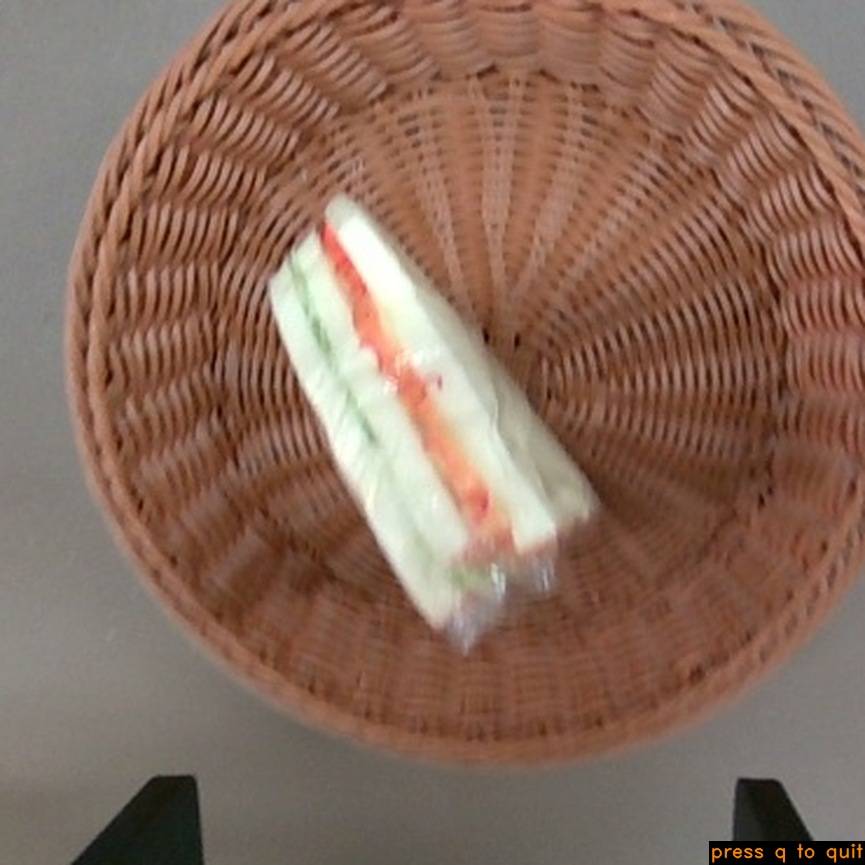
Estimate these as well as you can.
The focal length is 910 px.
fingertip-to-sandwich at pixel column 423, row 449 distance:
126 mm
